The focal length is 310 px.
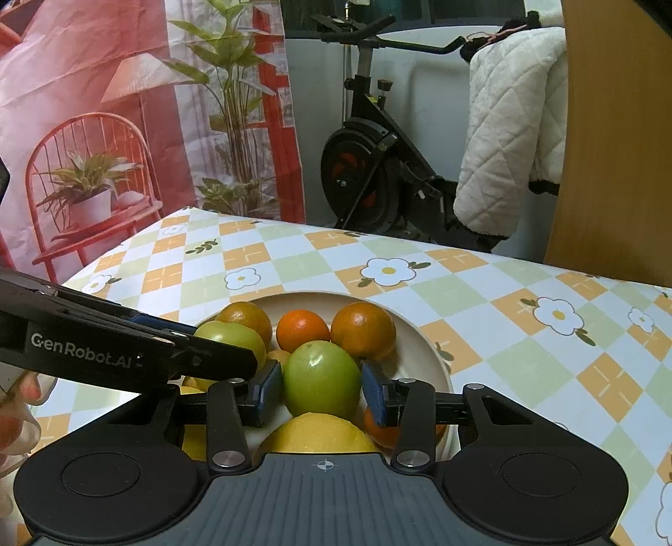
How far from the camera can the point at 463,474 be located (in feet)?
0.159

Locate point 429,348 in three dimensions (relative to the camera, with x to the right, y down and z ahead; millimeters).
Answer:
(68, 35, 190)

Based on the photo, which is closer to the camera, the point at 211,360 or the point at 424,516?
the point at 424,516

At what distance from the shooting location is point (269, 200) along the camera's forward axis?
1.059 metres

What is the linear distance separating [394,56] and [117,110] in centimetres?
111.6

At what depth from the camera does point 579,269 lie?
1.275 feet

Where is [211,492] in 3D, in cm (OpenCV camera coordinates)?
(-2.0, 3.6, 4.6)

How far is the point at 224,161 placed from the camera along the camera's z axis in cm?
90.9

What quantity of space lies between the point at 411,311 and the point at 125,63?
96.2 cm

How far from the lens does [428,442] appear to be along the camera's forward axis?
6.2cm

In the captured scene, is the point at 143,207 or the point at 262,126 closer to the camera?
the point at 143,207

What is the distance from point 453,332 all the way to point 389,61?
1.370 m

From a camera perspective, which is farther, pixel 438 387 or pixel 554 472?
pixel 438 387

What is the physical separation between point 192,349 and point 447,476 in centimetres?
9.6

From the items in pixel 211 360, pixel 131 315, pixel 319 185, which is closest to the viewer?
pixel 211 360

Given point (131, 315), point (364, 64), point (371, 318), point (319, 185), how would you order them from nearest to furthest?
point (131, 315)
point (371, 318)
point (364, 64)
point (319, 185)

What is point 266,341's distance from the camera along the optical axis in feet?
0.706

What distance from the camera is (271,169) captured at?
39.84 inches

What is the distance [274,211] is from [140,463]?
3.608ft

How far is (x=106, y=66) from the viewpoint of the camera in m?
0.533

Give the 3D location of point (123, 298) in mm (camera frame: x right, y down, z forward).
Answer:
(-242, 6, 327)

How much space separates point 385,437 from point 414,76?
138.8cm

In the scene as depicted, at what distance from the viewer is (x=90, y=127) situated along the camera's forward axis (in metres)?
0.602
